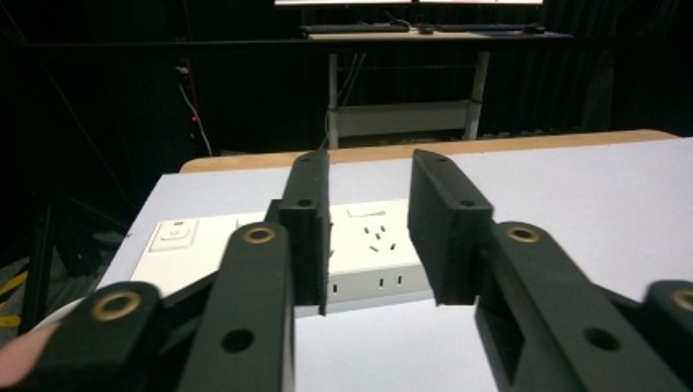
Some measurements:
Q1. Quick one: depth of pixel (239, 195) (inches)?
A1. 14.8

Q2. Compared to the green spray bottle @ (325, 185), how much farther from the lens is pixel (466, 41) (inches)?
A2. Not in this picture

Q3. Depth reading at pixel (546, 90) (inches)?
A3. 90.5

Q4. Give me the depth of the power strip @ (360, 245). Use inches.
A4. 10.0

